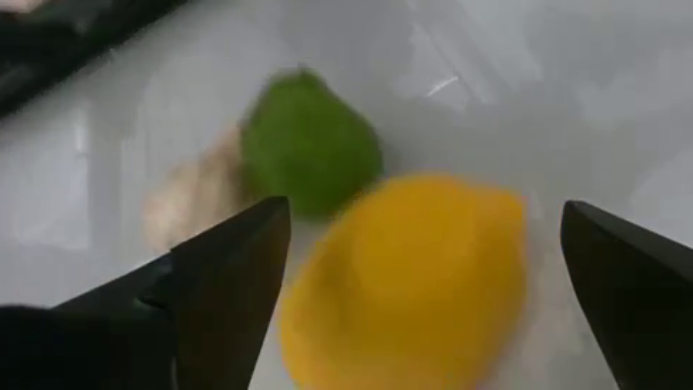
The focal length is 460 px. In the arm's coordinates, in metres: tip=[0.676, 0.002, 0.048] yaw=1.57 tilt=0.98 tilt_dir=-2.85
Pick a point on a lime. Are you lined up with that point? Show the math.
Lime: at (309, 143)
Going straight down, the gripper lands at: (429, 213)
Offset right in the image: about -0.036 m
Offset up in the image: about 0.028 m
Image right, in the arm's axes = (cos(yaw), sin(yaw)) = (cos(1.57), sin(1.57)) = (0.001, 1.000)
Image up, in the arm's axes = (-sin(yaw), cos(yaw)) = (-1.000, 0.001)
Move = offset right * image right + offset up * image up = -0.036 * (0.001, 1.000) + 0.028 * (-1.000, 0.001) = (-0.028, -0.036) m
Goal = tip + move = (0.676, 0.002) + (-0.028, -0.036) = (0.648, -0.034) m
Length of the move = sqrt((-0.028)^2 + (-0.036)^2) = 0.046 m
Lined up (within 0.02 m)? 0.046 >= 0.02, so no
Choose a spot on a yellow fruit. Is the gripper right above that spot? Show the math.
Yellow fruit: at (406, 283)
Going straight down, the gripper lands at: (429, 213)
Offset right in the image: about -0.006 m
Offset up in the image: about -0.016 m
Image right, in the arm's axes = (cos(yaw), sin(yaw)) = (cos(1.57), sin(1.57)) = (0.001, 1.000)
Image up, in the arm's axes = (-sin(yaw), cos(yaw)) = (-1.000, 0.001)
Move = offset right * image right + offset up * image up = -0.006 * (0.001, 1.000) + (-0.016) * (-1.000, 0.001) = (0.016, -0.006) m
Goal = tip + move = (0.676, 0.002) + (0.016, -0.006) = (0.692, -0.004) m
Length of the move = sqrt(0.016^2 + (-0.006)^2) = 0.017 m
Lined up (within 0.02 m)? 0.017 < 0.02, so yes
